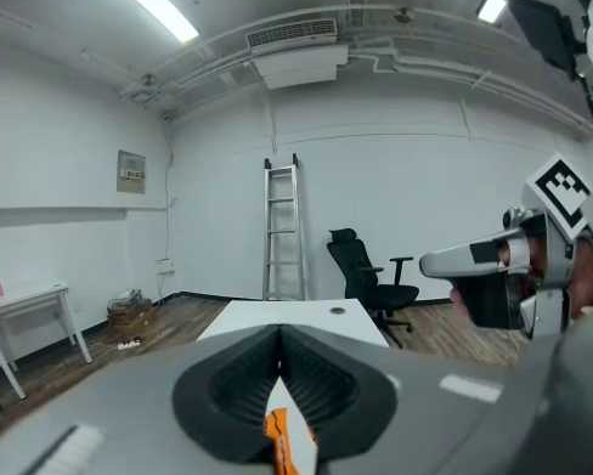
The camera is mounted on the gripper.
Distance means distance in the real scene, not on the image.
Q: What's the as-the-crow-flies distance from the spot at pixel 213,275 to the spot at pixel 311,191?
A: Around 161.8 cm, point to point.
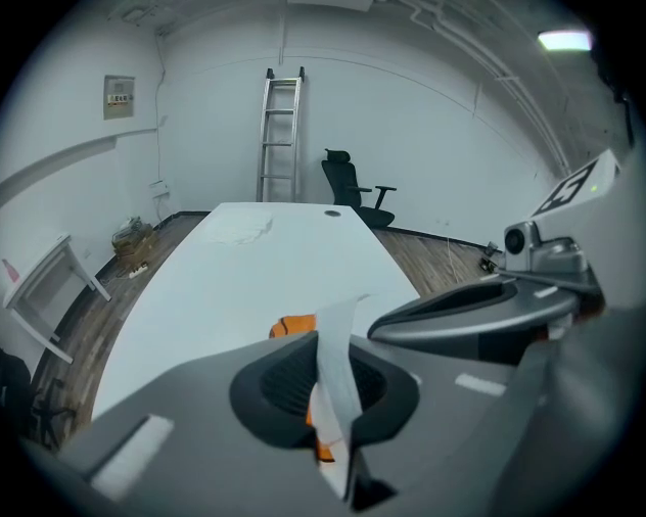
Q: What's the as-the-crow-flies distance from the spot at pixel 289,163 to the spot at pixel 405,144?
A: Around 134.2 cm, point to point.
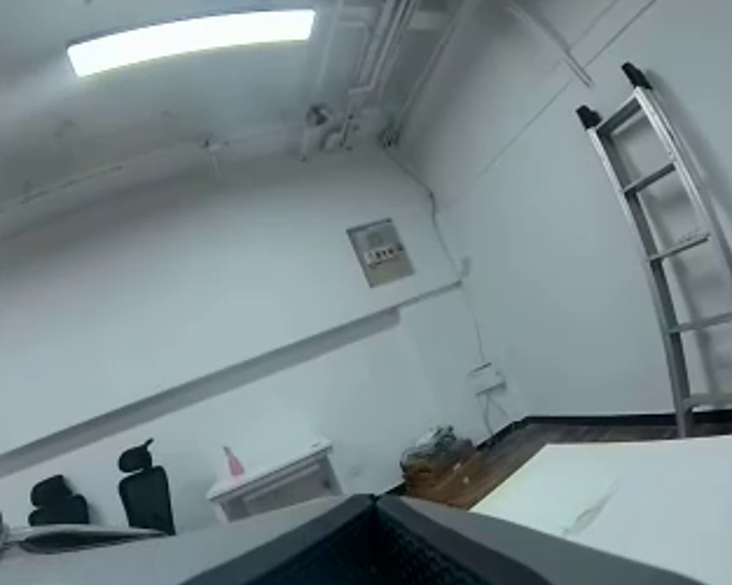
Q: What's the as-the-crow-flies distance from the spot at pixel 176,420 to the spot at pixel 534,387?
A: Around 251.3 cm, point to point.
